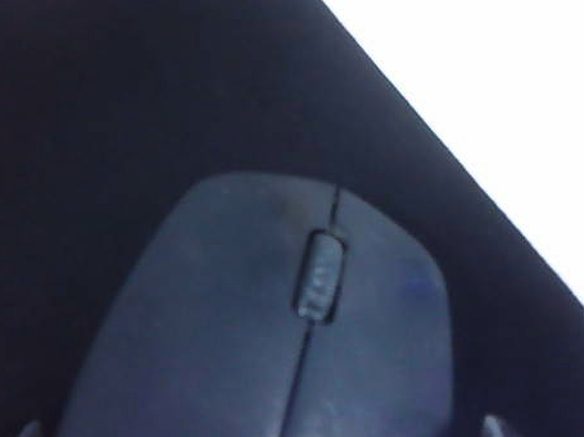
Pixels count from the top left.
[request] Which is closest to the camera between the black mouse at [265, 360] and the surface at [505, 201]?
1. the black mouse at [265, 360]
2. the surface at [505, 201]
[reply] 1.
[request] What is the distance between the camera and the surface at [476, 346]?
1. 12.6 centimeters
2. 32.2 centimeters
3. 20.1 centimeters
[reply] 1.
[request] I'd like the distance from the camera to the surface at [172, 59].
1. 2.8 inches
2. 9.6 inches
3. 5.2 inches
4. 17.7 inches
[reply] 3.
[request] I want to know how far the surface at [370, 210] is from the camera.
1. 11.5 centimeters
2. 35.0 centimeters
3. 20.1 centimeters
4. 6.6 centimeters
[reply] 1.
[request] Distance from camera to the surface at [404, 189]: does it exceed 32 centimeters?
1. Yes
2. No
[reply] 2.
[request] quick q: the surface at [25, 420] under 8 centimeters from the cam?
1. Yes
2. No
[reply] 2.
